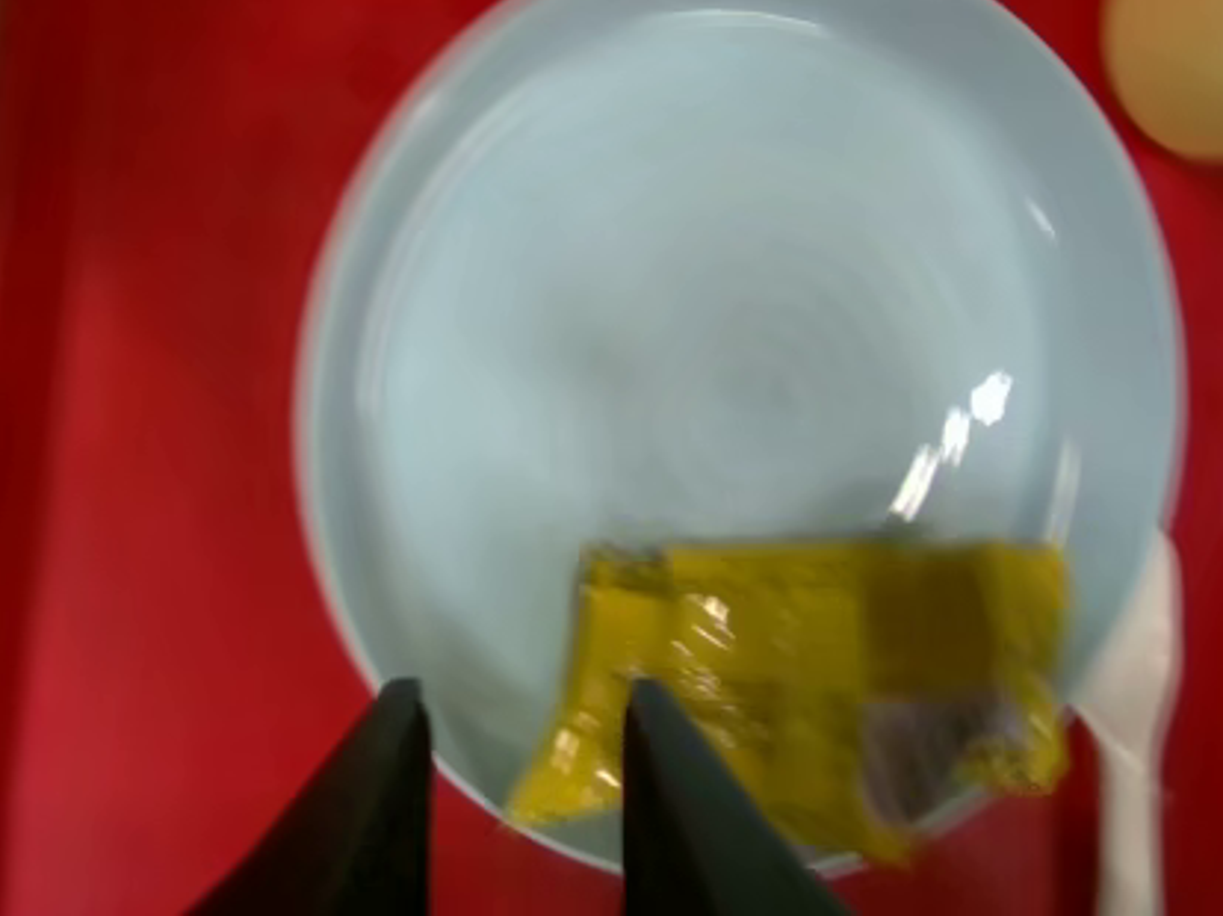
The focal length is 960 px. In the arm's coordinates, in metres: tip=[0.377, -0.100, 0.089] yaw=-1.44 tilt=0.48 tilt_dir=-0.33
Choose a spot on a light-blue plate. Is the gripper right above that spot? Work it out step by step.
Light-blue plate: pixel (710, 237)
Spot straight below the gripper: (419, 544)
Error right in the image ≈ 0.060 m
Error up in the image ≈ 0.062 m
Image right, in the arm's axes = (cos(yaw), sin(yaw)) = (cos(-1.44), sin(-1.44)) = (0.130, -0.991)
Image up, in the arm's axes = (-sin(yaw), cos(yaw)) = (0.991, 0.130)
Move = error right × image right + error up × image up = 0.060 × (0.130, -0.991) + 0.062 × (0.991, 0.130) = (0.069, -0.051) m
New position = tip + move = (0.377, -0.100) + (0.069, -0.051) = (0.446, -0.151) m
Length of the move = √(0.069² + (-0.051)²) = 0.086 m
Lined up (within 0.02 m)? 0.086 ≥ 0.02, so no
